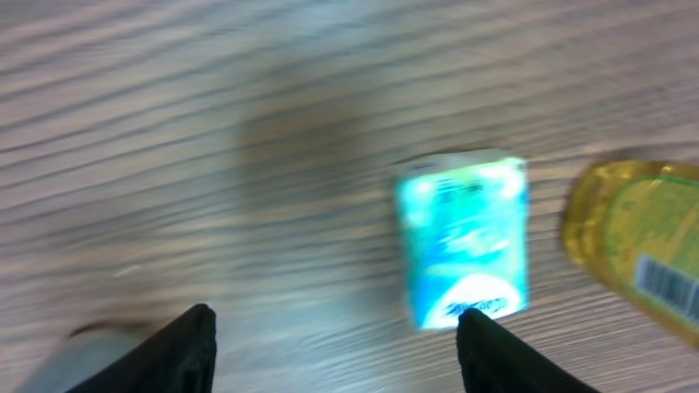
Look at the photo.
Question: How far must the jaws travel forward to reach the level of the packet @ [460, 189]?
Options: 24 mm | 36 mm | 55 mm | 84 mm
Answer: 55 mm

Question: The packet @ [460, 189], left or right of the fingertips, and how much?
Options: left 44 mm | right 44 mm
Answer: right 44 mm

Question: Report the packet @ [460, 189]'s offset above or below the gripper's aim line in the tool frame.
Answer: up 16 mm

